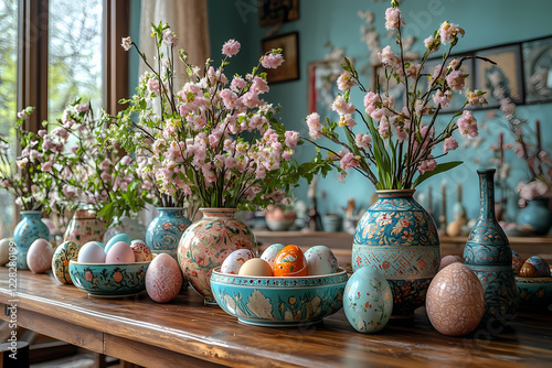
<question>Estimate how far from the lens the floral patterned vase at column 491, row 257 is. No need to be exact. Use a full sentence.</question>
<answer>From where the picture was taken, the floral patterned vase at column 491, row 257 is about 1.21 m away.</answer>
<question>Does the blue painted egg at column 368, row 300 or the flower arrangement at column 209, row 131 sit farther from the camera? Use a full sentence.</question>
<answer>Of the blue painted egg at column 368, row 300 and the flower arrangement at column 209, row 131, the one farther from the camera is the flower arrangement.</answer>
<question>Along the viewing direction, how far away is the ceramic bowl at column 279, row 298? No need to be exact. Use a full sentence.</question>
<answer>The estimated depth of the ceramic bowl at column 279, row 298 from the camera is 1.17 m.</answer>
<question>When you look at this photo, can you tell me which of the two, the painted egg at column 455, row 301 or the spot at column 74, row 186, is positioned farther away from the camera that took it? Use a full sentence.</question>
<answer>Of the pair the painted egg at column 455, row 301 and the spot at column 74, row 186, the one farther out is the spot at column 74, row 186.</answer>
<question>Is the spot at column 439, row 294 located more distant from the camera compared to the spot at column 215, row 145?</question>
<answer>No</answer>
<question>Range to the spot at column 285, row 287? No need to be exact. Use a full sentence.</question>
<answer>In this image, the depth of the spot at column 285, row 287 is roughly 1.17 m.</answer>
